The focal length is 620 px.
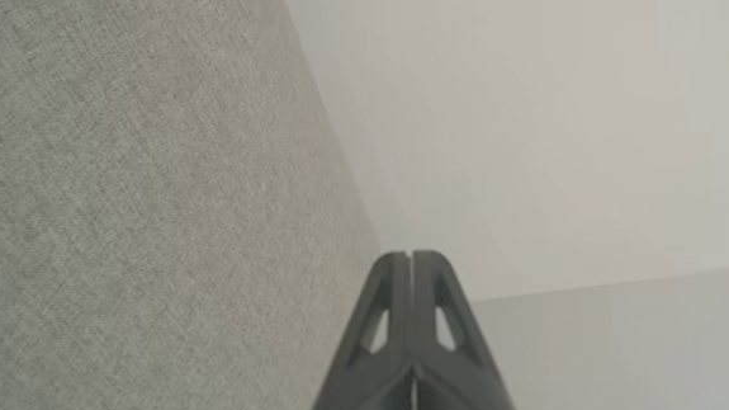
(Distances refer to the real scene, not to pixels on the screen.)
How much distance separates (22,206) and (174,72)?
93mm

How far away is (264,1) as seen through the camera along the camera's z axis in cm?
36.6

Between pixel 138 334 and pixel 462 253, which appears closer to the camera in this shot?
pixel 138 334

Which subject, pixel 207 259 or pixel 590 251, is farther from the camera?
pixel 590 251

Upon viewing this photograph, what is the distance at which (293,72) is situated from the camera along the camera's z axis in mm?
390

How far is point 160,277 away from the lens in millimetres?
229

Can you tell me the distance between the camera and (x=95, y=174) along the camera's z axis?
0.680 ft

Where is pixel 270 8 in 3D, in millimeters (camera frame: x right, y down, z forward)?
(-56, -119, 374)

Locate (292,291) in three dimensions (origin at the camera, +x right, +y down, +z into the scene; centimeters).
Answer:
(-3.6, 4.3, 32.2)

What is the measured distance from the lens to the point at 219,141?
28.0 centimetres

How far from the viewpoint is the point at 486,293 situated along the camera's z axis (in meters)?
0.81

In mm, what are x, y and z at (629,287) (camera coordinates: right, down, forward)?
(325, 102, 743)

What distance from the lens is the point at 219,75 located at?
289mm

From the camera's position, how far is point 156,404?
0.721 feet

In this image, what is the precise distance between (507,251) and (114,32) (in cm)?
60.3

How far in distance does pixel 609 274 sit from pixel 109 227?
652mm

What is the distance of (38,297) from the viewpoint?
0.599ft

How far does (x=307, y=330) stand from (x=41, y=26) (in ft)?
0.64

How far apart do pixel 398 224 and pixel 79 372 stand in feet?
1.92

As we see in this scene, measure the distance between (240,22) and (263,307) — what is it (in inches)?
5.72
